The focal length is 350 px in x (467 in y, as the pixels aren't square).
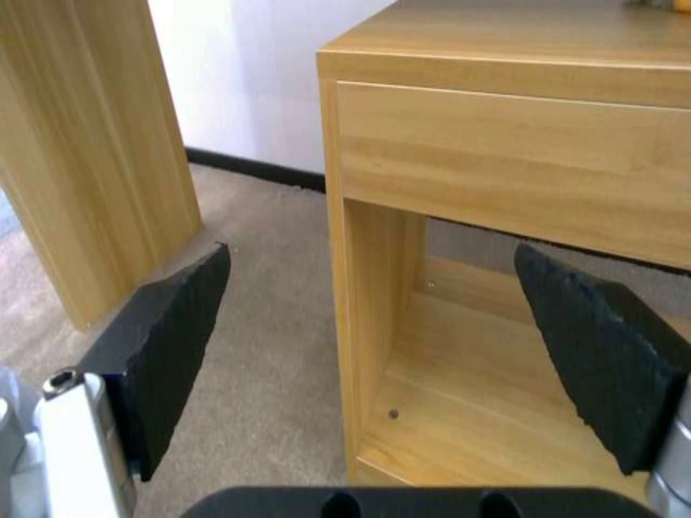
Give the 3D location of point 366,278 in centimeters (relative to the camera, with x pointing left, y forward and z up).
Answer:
(-2.4, 40.9, -1.7)

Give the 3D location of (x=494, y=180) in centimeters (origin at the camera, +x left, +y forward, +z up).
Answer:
(-10.4, 24.3, 4.1)

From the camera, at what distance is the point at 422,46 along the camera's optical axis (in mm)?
248

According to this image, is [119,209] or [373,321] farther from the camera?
[119,209]

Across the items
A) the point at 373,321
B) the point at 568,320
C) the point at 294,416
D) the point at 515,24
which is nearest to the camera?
the point at 568,320

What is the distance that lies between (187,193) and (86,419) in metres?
1.08

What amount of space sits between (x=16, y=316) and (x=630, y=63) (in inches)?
47.78

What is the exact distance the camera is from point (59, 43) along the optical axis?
0.69 m

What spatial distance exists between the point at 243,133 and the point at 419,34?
1050 mm

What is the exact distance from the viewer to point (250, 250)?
3.277 feet

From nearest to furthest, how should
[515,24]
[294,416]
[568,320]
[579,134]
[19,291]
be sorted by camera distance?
[568,320], [579,134], [515,24], [294,416], [19,291]

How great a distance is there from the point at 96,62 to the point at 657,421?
980 mm

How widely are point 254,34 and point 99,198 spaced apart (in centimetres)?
54.6

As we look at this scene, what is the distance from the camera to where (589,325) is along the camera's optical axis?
0.09m

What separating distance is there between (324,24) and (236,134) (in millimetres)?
470

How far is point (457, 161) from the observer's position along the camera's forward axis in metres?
0.25

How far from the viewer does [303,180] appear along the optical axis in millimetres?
1188

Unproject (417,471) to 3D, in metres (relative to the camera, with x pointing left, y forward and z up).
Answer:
(-0.099, 0.478, -0.220)

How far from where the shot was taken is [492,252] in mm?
926

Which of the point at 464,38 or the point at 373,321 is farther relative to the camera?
the point at 373,321

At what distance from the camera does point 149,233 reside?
94.6 centimetres

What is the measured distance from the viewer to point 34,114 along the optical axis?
67.2cm

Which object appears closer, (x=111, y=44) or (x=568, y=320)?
(x=568, y=320)
